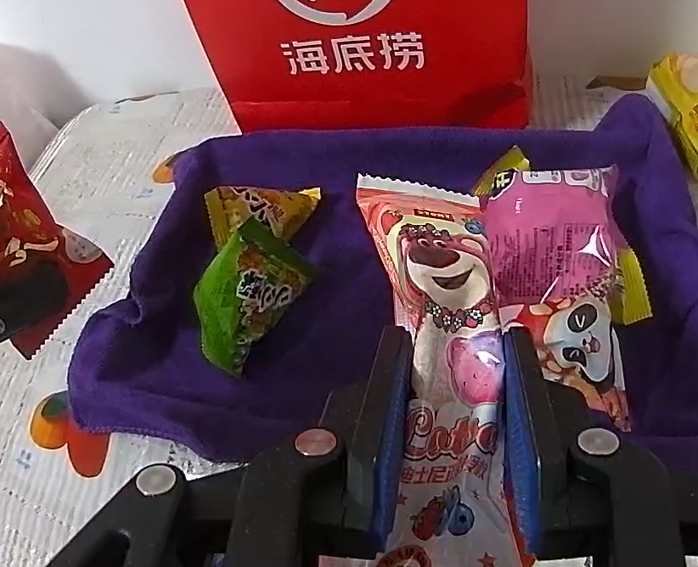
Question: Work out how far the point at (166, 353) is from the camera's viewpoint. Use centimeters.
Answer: Roughly 31.2 centimeters

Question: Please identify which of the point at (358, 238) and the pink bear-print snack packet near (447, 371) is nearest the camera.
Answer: The pink bear-print snack packet near (447, 371)

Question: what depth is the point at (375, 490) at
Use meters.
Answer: Roughly 0.073 meters

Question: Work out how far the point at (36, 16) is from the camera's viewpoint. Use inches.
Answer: Roughly 18.4 inches

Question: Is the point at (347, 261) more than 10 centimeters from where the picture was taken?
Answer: Yes

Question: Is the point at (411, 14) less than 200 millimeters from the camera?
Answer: No

